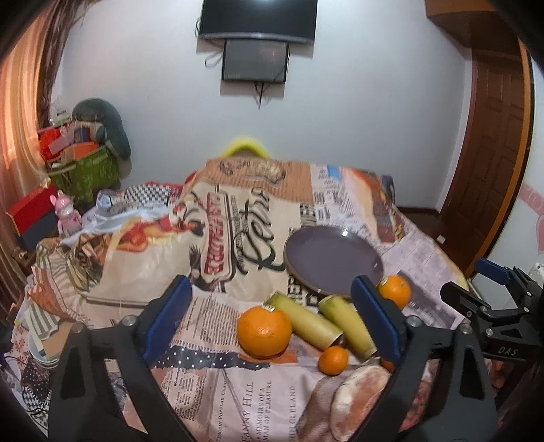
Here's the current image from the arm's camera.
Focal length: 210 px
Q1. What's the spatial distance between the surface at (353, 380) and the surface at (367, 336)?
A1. approx. 0.064 m

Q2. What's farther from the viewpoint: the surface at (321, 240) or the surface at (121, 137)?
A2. the surface at (121, 137)

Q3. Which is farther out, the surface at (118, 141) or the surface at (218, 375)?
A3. the surface at (118, 141)

